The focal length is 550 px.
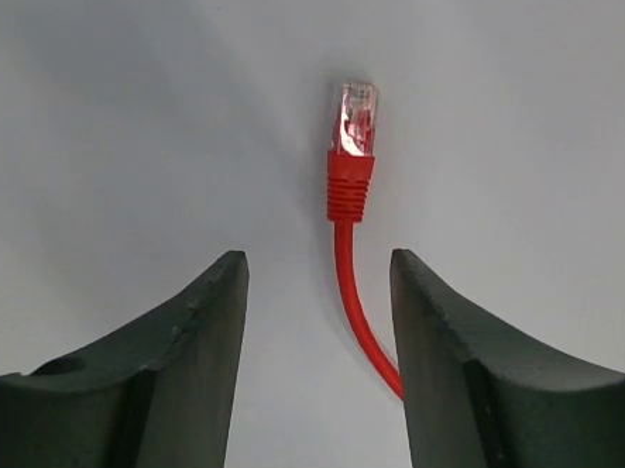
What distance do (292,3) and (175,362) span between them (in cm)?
11.6

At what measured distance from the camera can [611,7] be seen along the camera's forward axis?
15.2 cm

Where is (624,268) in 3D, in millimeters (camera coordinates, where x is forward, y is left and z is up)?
(181, -104, -11)

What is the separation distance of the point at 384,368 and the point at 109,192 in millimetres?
112

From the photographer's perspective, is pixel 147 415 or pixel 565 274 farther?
pixel 565 274

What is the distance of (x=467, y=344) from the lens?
0.085m

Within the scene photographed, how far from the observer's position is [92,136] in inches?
6.98

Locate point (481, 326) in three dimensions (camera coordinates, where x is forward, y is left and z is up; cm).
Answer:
(9.3, -2.9, -1.6)

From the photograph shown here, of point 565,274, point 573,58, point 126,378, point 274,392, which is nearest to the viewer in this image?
point 126,378

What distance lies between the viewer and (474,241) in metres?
0.181

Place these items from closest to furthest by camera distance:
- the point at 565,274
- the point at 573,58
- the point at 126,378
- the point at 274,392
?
the point at 126,378
the point at 573,58
the point at 565,274
the point at 274,392

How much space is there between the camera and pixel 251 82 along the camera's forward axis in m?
0.167

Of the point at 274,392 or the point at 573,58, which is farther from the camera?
the point at 274,392

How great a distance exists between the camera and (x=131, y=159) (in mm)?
179

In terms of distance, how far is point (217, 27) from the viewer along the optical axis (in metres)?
0.162

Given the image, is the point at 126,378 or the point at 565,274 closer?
the point at 126,378

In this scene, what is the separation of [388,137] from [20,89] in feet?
0.387

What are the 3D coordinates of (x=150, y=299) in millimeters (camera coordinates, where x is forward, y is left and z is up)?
(198, 57, -23)

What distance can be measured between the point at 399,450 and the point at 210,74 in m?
0.154

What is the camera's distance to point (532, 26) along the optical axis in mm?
155

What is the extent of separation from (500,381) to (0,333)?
200 millimetres

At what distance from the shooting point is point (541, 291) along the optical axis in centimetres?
18.6

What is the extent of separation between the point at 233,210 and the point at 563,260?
0.111 metres
